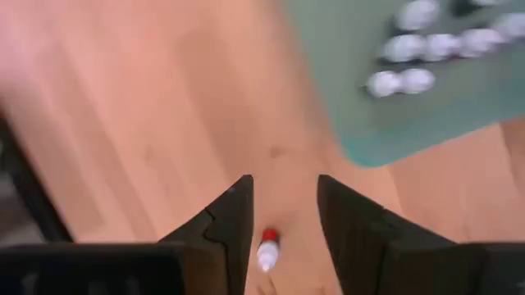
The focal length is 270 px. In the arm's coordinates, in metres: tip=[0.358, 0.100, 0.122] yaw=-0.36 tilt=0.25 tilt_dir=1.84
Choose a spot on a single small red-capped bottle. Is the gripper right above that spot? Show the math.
Single small red-capped bottle: pixel (268, 247)
Spot straight below the gripper: (296, 146)
Offset right in the picture ≈ -0.020 m
Offset up in the picture ≈ -0.085 m
Picture right, in the arm's axes = (cos(yaw), sin(yaw)) = (cos(-0.36), sin(-0.36)) = (0.936, -0.352)
Picture up, in the arm's axes = (-sin(yaw), cos(yaw)) = (0.352, 0.936)
Move = offset right × picture right + offset up × picture up = -0.020 × (0.936, -0.352) + (-0.085) × (0.352, 0.936) = (-0.049, -0.073) m
New position = tip + move = (0.358, 0.100) + (-0.049, -0.073) = (0.309, 0.027) m
Distance to move = √((-0.049)² + (-0.073)²) = 0.088 m
Lined up (within 0.02 m)? 0.088 ≥ 0.02, so no
